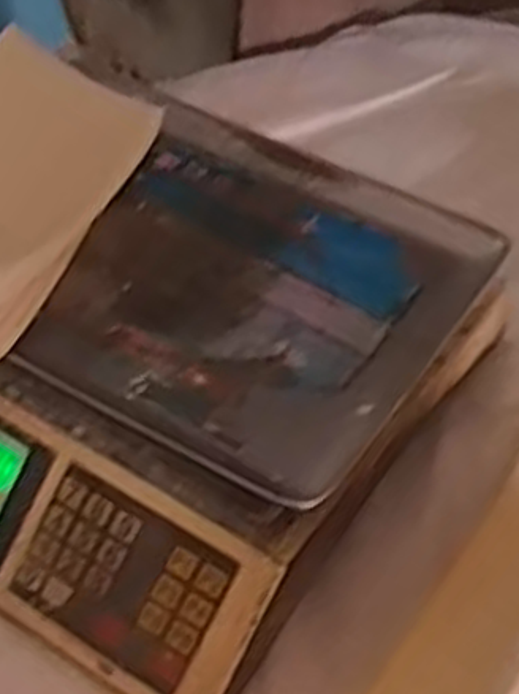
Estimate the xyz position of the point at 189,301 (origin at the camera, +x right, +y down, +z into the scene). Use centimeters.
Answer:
(-3.9, -2.4, 58.2)

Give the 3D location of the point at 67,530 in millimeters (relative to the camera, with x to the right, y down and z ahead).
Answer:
(-98, 93, 524)

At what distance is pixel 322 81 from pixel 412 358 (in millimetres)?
422

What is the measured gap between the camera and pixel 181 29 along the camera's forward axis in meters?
1.027

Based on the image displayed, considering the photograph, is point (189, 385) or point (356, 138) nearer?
point (189, 385)

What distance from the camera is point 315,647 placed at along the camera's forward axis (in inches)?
20.95

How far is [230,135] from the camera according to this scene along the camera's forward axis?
67.3 centimetres

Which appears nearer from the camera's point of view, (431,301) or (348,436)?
(348,436)

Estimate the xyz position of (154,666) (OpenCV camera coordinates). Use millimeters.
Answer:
(-51, 154, 495)

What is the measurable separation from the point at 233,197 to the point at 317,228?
57mm

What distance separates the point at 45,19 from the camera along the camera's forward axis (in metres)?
0.827

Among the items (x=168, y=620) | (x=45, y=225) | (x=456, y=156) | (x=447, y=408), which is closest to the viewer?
(x=168, y=620)

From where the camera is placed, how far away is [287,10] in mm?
942

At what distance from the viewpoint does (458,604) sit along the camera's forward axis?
51.8 cm

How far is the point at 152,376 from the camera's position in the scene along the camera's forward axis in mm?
534

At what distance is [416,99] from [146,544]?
0.507 meters

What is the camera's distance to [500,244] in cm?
59.6

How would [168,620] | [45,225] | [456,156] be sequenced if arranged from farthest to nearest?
[456,156], [45,225], [168,620]

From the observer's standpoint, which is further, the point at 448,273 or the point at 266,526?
the point at 448,273

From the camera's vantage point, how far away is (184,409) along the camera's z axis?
0.525 meters

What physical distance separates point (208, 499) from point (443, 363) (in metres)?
0.165

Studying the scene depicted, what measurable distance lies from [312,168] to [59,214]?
16.9 cm

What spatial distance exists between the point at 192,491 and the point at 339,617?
0.361 feet
